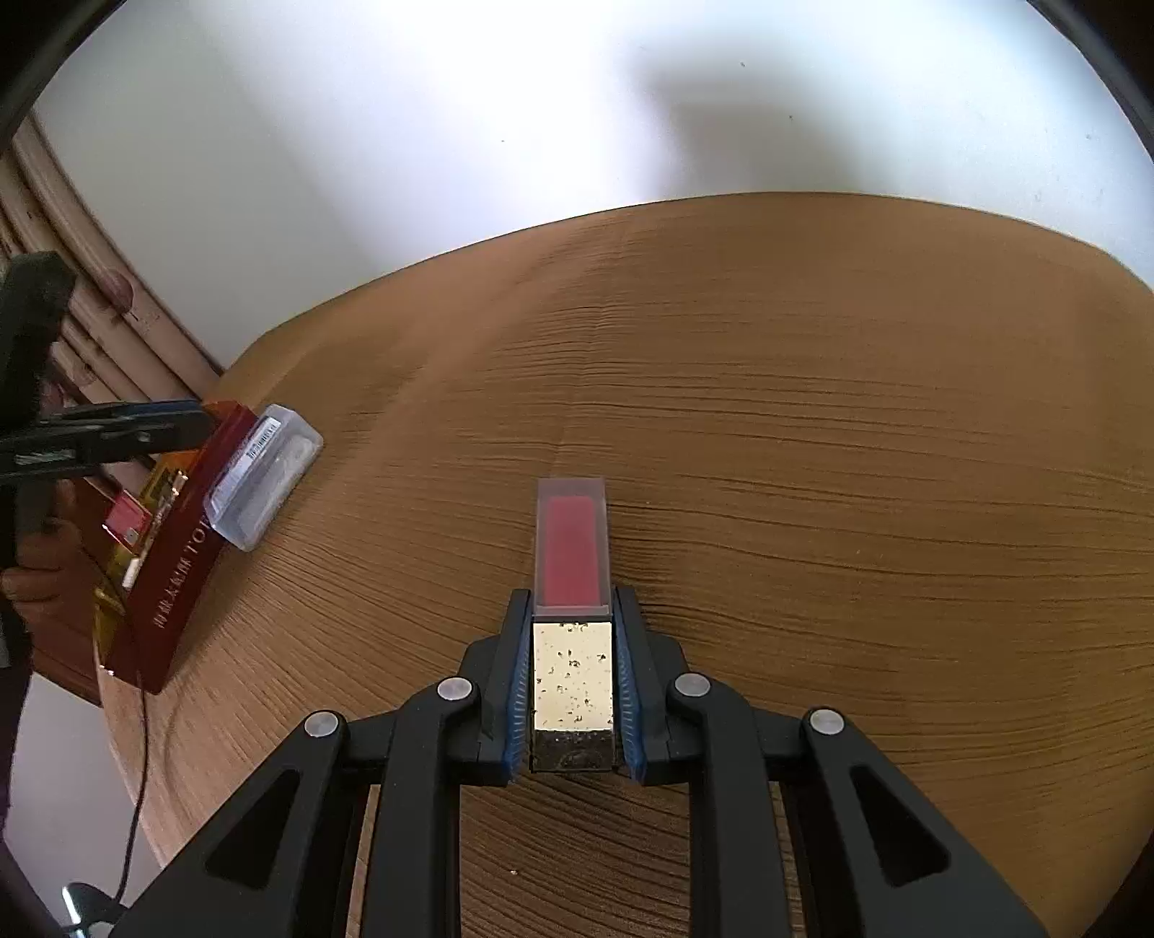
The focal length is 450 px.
how wide would u say the lipstick box at pixel (x=572, y=578) is
Report lengths in cm.
Answer:
1.9 centimeters.
Find the depth of the lipstick box at pixel (x=572, y=578).
(1) 10.9 centimeters
(2) 5.2 centimeters
Answer:
(1) 10.9 centimeters
Estimate how far from the lens the bench at pixel (x=830, y=397) is.
(1) 28.9 centimeters
(2) 15.5 centimeters
(3) 100.1 centimeters
(4) 53.8 centimeters
Answer:
(2) 15.5 centimeters
